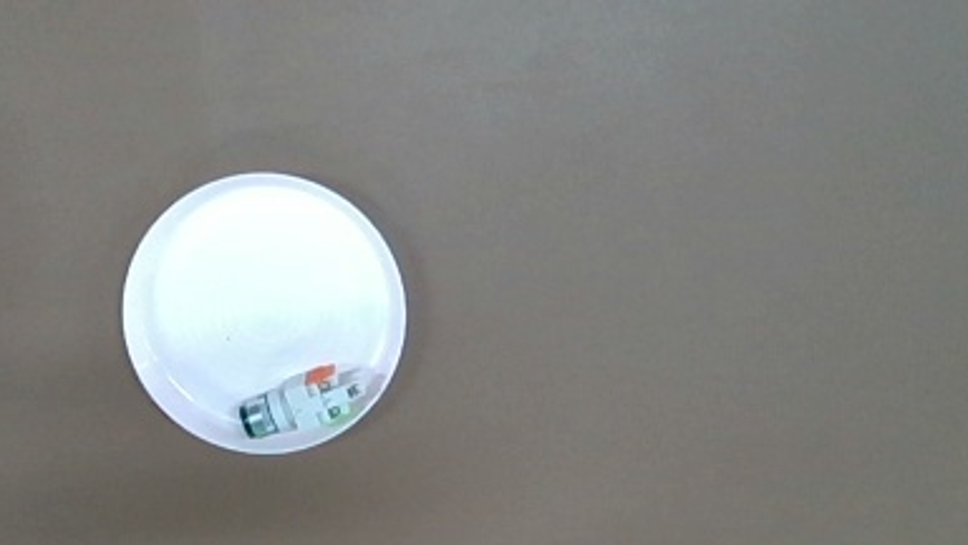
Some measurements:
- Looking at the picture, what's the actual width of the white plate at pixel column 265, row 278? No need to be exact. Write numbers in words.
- One hundred eighty-four millimetres
